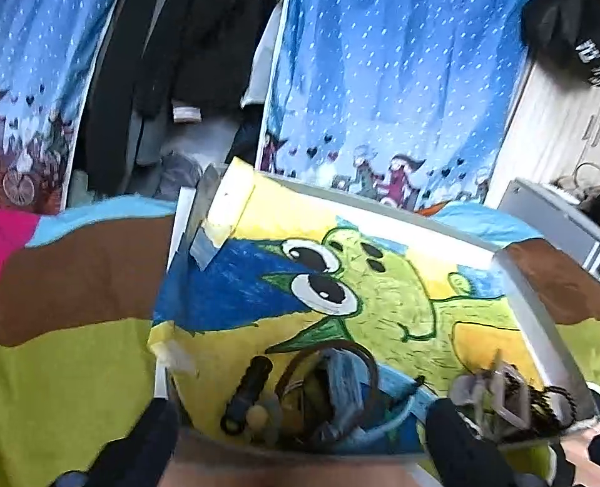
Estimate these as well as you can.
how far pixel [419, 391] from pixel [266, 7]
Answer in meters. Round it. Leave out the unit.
0.91
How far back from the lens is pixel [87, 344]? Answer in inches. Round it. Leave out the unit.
8
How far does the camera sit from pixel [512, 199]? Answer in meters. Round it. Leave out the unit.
1.08
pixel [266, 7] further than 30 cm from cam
yes
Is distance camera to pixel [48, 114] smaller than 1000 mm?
yes
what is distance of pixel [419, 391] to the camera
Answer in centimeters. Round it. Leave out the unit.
21
